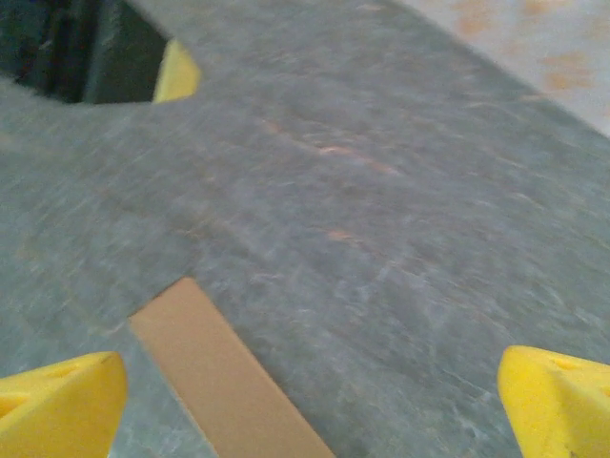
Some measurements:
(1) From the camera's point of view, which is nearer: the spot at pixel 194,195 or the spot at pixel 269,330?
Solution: the spot at pixel 269,330
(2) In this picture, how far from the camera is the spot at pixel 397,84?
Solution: approximately 49.0 centimetres
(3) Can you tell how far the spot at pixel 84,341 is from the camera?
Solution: approximately 34.2 centimetres
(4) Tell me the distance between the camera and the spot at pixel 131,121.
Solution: approximately 46.9 centimetres
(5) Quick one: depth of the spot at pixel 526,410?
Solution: approximately 8.3 centimetres
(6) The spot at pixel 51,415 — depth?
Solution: approximately 6.9 centimetres
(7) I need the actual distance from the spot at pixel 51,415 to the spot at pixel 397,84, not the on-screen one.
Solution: approximately 50.4 centimetres
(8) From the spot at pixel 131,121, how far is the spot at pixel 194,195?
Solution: approximately 14.9 centimetres
